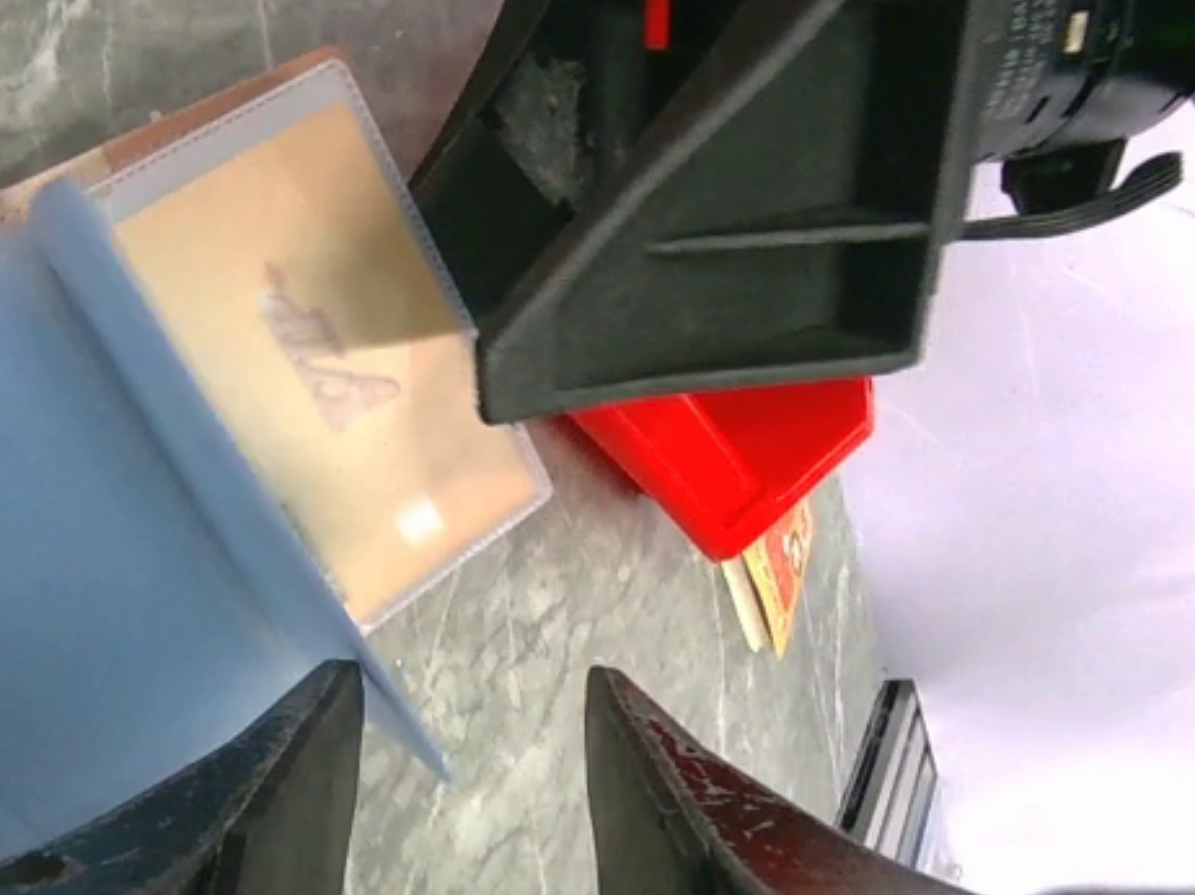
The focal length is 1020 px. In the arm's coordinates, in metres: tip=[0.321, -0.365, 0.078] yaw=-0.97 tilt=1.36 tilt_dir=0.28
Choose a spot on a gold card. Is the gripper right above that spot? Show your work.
Gold card: pixel (285, 272)
Going straight down, the gripper lands at: (191, 730)
Offset right in the picture ≈ -0.014 m, ignoring height (the point only appears right of the landing spot because of the viewpoint)
Offset up in the picture ≈ 0.079 m
Picture right, in the arm's axes = (cos(yaw), sin(yaw)) = (cos(-0.97), sin(-0.97)) = (0.565, -0.825)
Picture up, in the arm's axes = (-sin(yaw), cos(yaw)) = (0.825, 0.565)
Move = offset right * picture right + offset up * picture up = -0.014 * (0.565, -0.825) + 0.079 * (0.825, 0.565) = (0.057, 0.056) m
New position = tip + move = (0.321, -0.365) + (0.057, 0.056) = (0.378, -0.309) m
Distance to move = sqrt(0.057^2 + 0.056^2) = 0.080 m
Lined up (within 0.02 m)? 0.080 >= 0.02, so no
